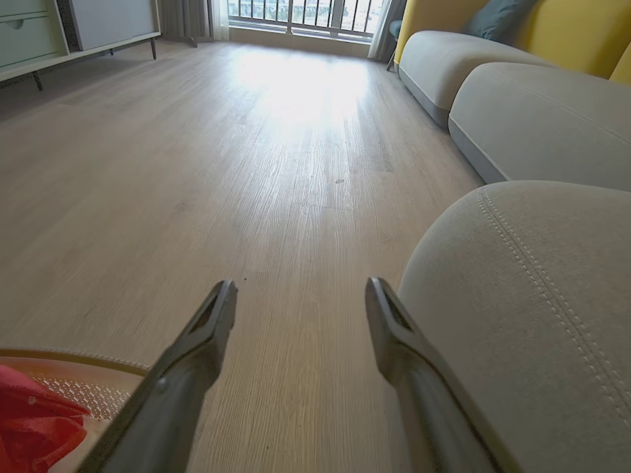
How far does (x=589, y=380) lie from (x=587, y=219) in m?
0.149

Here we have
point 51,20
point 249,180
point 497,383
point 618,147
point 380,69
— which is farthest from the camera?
point 380,69

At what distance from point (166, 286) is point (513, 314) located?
58.7cm

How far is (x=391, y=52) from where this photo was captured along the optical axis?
10.282ft

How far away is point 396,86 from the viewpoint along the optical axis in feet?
7.511

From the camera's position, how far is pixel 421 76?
1847 millimetres

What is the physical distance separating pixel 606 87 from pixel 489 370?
1.164 metres

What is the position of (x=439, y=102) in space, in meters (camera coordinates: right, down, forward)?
(0.582, -0.633, 1.556)

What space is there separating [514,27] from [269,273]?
2.204 metres

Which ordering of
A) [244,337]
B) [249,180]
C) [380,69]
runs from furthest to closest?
[380,69] > [249,180] > [244,337]

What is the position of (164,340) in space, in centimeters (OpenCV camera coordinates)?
(-25.6, 17.8, 53.8)

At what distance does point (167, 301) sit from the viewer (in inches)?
23.73

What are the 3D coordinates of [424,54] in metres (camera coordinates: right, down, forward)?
(0.625, -1.050, 1.889)

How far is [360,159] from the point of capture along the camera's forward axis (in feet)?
4.019

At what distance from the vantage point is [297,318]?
60.9cm

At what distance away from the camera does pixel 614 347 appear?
0.634 feet

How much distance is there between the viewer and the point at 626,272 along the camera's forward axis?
0.229 meters

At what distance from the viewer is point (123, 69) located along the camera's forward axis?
6.344 ft

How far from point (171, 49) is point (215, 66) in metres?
0.684

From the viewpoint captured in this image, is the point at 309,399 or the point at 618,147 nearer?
the point at 309,399

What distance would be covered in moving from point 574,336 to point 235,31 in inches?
146.34

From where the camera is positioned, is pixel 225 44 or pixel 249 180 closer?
pixel 249 180

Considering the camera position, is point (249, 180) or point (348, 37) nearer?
point (249, 180)
